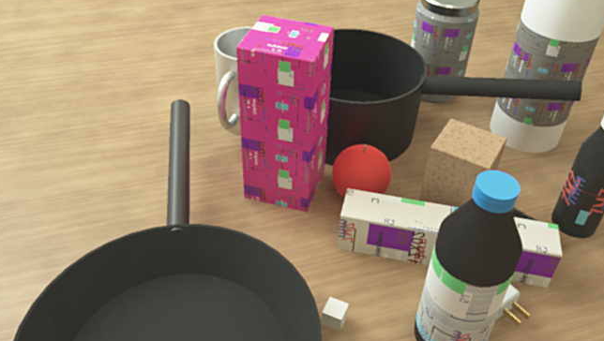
depth reading for the pot at 394,75 - 769 millimetres
farther item, pixel 315,187 vs the bottle at 470,272 - pixel 315,187
range the bottle at 470,272 to the box at 459,163 - 169 millimetres
lens-to-box at 459,163 distance - 570 millimetres
estimated 3D distance, the cube at 335,314 to the pot at 394,75 - 366 millimetres
camera proximity pixel 395,91 vs the cube at 335,314 - the cube at 335,314
